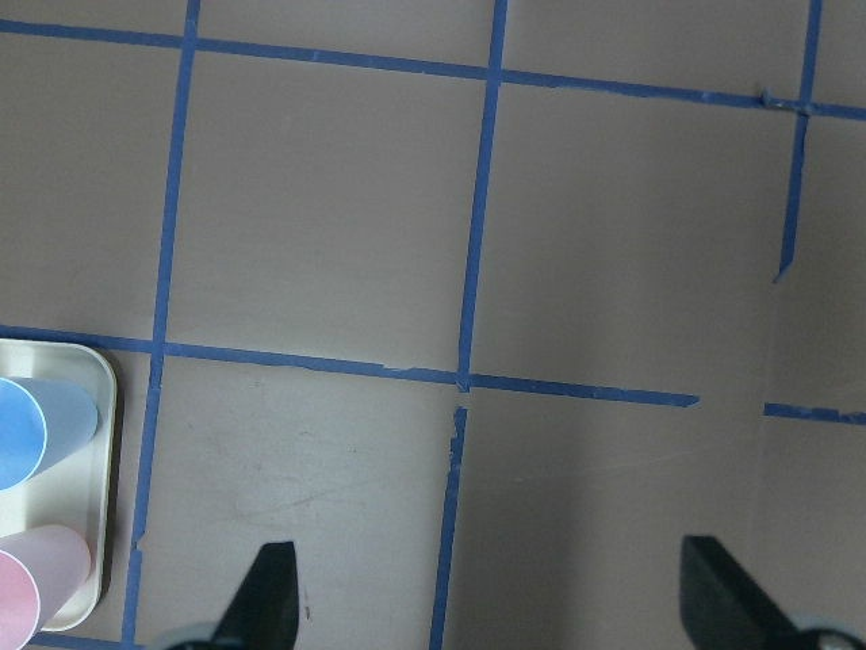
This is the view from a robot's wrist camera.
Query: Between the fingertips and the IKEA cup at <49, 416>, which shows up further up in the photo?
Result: The IKEA cup at <49, 416>
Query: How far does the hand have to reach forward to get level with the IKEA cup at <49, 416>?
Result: 24.8 centimeters
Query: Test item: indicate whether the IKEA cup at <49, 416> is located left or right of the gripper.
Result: Left
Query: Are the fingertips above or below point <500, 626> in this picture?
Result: Above
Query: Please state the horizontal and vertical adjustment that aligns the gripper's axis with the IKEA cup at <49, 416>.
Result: Left: 27.0 centimeters / down: 3.0 centimeters
